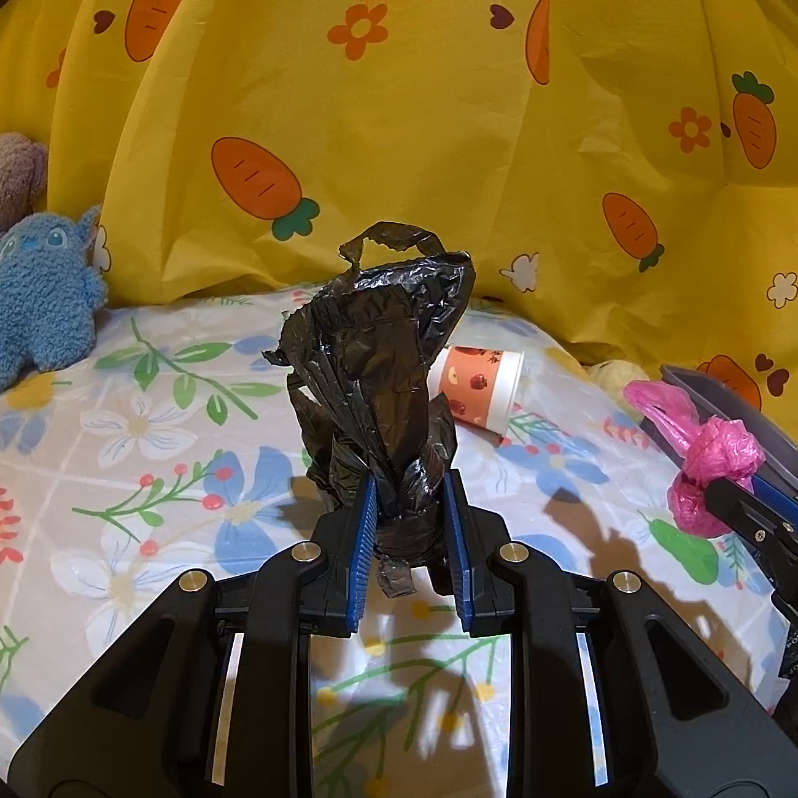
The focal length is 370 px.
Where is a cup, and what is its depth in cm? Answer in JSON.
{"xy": [477, 380], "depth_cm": 27.9}
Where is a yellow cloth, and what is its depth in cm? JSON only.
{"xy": [668, 181], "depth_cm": 43.0}
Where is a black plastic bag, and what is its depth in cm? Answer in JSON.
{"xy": [369, 336], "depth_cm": 11.0}
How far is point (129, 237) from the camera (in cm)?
27.8
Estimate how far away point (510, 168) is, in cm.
33.6
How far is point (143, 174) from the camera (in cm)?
24.2
